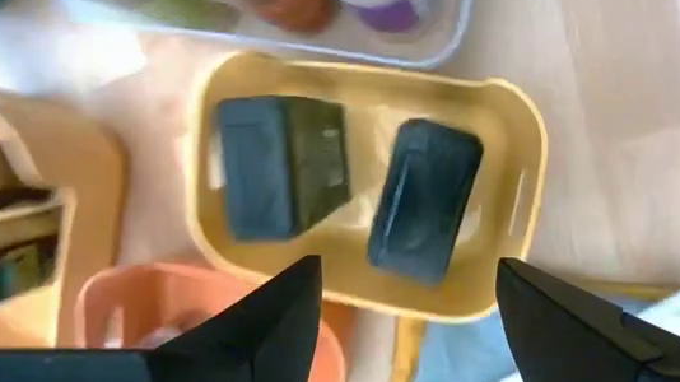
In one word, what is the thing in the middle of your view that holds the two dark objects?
Bin
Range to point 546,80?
0.199 meters
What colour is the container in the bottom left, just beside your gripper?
Orange-red
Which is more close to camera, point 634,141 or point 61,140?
point 634,141
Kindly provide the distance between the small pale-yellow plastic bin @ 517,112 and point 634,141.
0.078 meters
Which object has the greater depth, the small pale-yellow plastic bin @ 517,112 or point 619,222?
point 619,222
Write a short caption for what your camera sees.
A gripper reaches towards two dark, blocky objects, with other containers around them.
